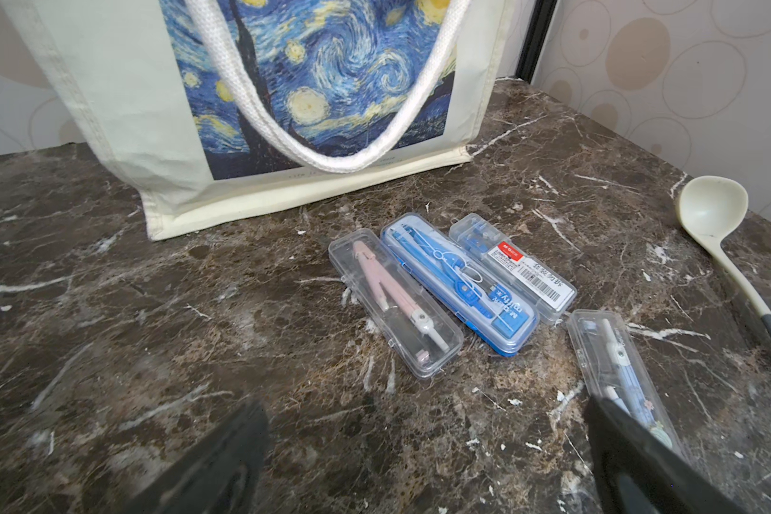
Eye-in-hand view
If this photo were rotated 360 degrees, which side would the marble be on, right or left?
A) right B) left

B)

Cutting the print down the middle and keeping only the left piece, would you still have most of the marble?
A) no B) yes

B)

